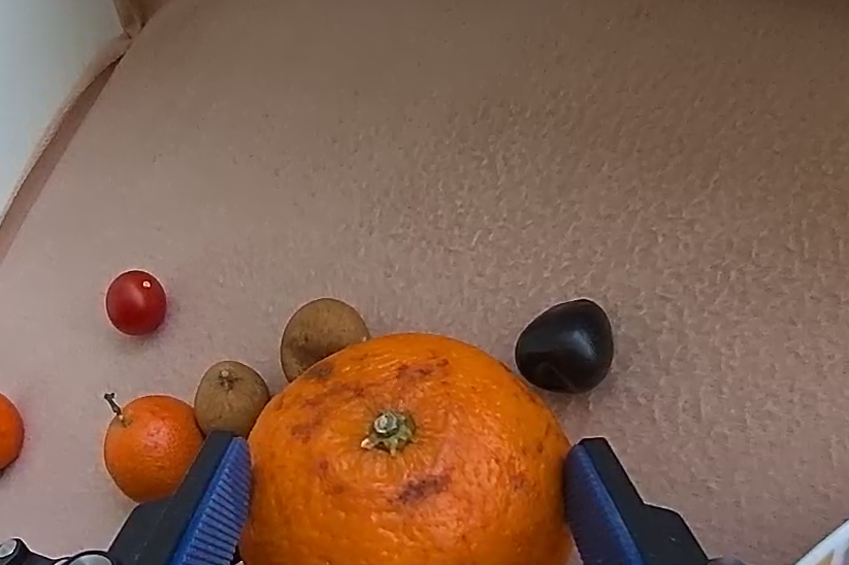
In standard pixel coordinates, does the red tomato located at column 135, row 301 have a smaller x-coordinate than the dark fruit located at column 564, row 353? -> yes
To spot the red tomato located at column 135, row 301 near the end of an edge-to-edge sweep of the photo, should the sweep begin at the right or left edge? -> right
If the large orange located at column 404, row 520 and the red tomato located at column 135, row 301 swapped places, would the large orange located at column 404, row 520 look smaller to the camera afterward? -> yes
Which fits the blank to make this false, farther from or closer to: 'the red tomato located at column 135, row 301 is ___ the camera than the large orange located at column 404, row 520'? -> closer to
